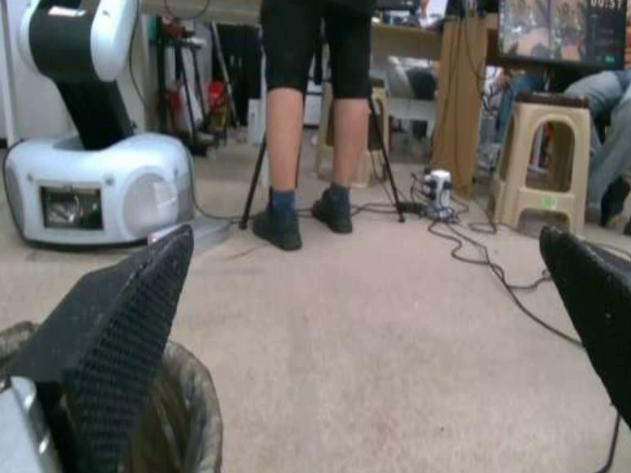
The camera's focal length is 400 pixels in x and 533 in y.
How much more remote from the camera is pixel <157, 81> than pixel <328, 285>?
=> Approximately 80.6 cm.
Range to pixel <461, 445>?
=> Roughly 61.8 cm from the viewpoint.
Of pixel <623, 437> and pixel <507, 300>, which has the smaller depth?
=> I'd say pixel <623, 437>.
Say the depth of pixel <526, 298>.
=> I'd estimate 104.0 cm.
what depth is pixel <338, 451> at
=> Maybe 60.5 cm.
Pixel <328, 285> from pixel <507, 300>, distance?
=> Straight line: 47.6 cm.
